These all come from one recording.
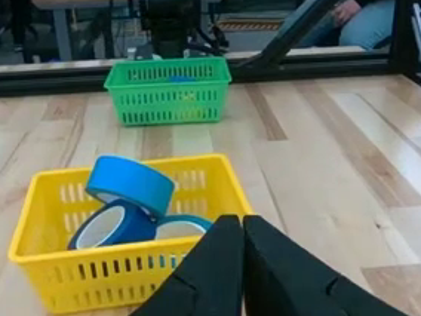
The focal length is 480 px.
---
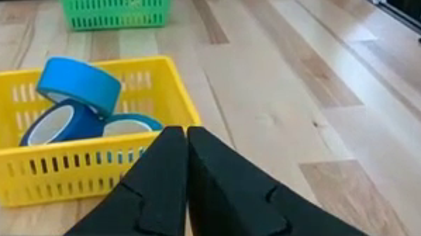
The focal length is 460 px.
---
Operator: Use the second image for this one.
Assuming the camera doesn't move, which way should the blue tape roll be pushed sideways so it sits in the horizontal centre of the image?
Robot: right
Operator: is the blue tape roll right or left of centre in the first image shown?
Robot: left
